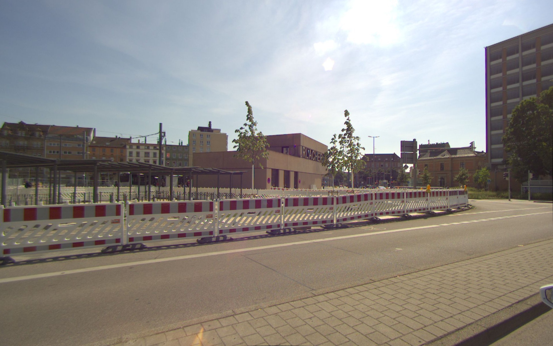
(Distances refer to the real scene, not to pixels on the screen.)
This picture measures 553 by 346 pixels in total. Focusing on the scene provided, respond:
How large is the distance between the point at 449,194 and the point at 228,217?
12.2 metres

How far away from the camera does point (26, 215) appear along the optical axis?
571cm

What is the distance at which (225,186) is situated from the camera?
28857 mm

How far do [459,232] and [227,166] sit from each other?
23274mm

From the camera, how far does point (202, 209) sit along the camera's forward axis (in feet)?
24.6

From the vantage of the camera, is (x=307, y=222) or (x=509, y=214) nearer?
(x=307, y=222)

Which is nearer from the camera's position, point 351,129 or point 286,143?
point 351,129

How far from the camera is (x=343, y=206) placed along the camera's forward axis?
1722 cm

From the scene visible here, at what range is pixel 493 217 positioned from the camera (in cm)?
1153

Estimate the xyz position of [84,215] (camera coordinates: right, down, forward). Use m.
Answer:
(-4.29, 0.86, 6.27)

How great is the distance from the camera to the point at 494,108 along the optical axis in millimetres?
75492

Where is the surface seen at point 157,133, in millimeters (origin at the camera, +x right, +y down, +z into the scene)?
(-11699, -3915, 27423)

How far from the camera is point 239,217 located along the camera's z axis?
11746mm

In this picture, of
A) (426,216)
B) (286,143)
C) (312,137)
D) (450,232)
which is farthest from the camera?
(312,137)

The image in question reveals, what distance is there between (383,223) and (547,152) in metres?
50.3

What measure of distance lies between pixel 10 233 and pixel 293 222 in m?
8.05

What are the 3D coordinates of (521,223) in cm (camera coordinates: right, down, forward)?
(845, 160, 986)

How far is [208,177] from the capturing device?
29.8 metres

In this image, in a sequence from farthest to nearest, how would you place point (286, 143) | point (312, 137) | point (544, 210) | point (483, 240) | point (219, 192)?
point (312, 137)
point (286, 143)
point (219, 192)
point (544, 210)
point (483, 240)

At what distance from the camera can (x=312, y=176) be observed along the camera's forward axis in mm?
40199

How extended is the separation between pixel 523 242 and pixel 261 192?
18.9m

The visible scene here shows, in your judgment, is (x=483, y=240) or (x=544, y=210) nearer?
(x=483, y=240)

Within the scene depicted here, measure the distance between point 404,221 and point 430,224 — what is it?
96 centimetres
